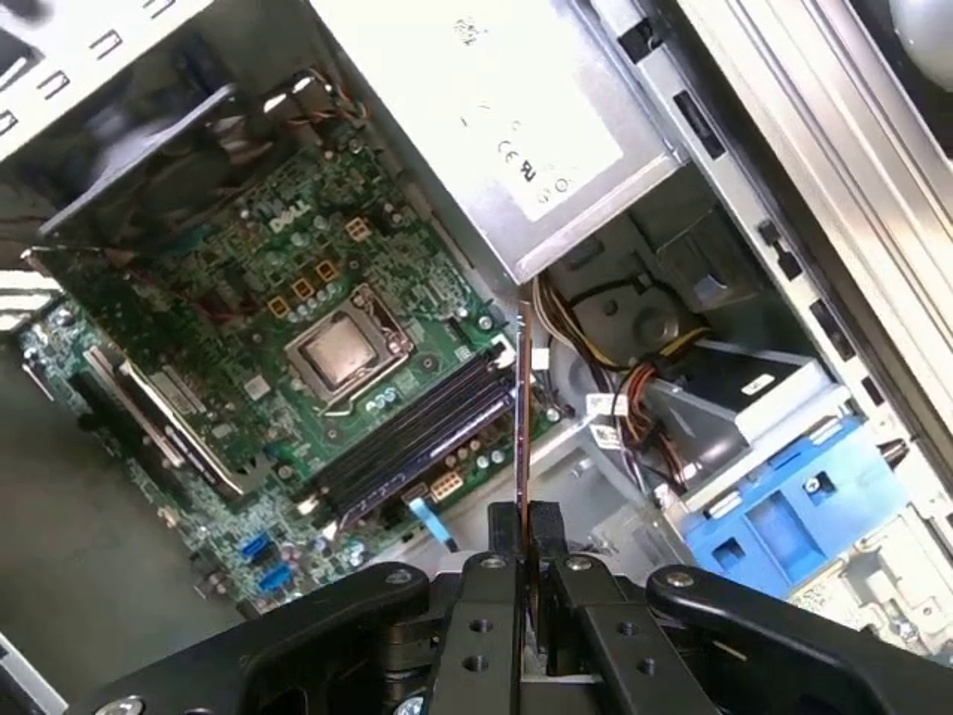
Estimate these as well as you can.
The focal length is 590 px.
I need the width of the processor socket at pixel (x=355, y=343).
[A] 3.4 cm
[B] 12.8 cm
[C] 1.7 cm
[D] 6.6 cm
[D]
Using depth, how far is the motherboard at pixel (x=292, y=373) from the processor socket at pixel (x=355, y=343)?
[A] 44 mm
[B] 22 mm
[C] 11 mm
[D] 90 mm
[A]
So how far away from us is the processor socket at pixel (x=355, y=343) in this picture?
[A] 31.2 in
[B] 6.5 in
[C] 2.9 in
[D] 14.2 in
[D]
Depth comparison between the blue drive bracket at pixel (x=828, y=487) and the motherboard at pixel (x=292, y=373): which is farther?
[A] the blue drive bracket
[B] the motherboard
[B]
